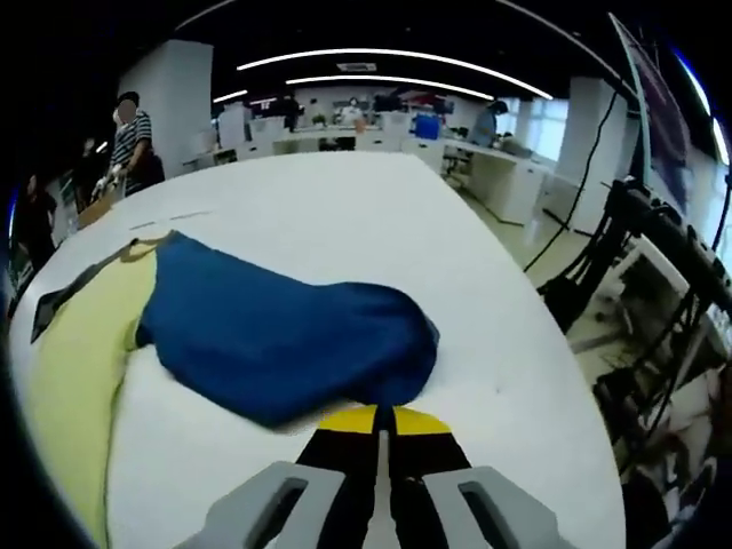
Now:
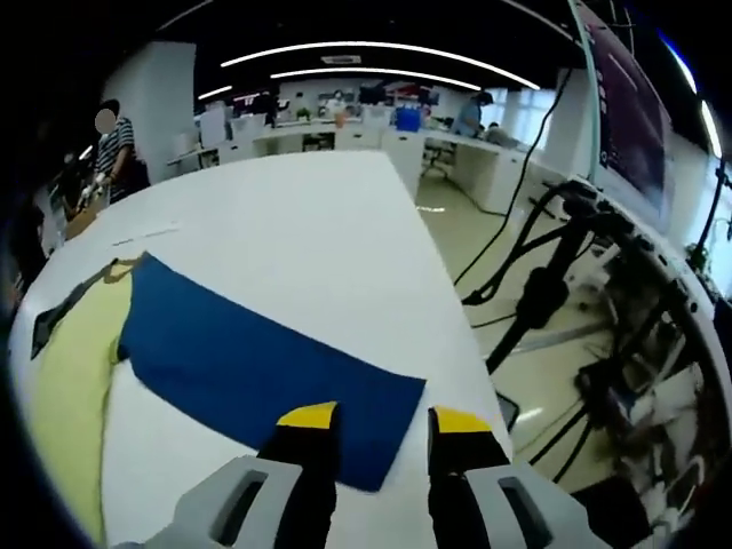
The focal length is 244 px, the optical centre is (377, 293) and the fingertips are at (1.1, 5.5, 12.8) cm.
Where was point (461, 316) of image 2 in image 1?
[536, 305]
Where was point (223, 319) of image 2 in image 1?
[264, 295]
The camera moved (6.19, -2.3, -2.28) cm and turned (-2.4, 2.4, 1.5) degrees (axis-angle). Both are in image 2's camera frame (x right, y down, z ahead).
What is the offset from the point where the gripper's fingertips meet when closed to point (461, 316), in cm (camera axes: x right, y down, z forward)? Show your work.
Same point in image 1: (536, 305)
Lens distortion: too large to triangulate
Estimated depth: about 22.1 cm
Right of the camera: about 7.9 cm
Down from the camera: about 2.1 cm
From the fingertips = (right, down, depth) - fingertips = (7.9, 2.1, 22.1) - (1.1, 5.5, 12.8) = (6.8, -3.4, 9.3) cm
If I closed now, would that point be between the fingertips? no
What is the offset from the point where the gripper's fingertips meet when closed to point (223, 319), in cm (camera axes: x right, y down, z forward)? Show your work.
Same point in image 1: (264, 295)
Lens distortion: too large to triangulate
Estimated depth: about 19.1 cm
Right of the camera: about -14.2 cm
Down from the camera: about 2.4 cm
From the fingertips = (right, down, depth) - fingertips = (-14.2, 2.4, 19.1) - (1.1, 5.5, 12.8) = (-15.3, -3.1, 6.3) cm
If I closed now, would that point be between the fingertips? no
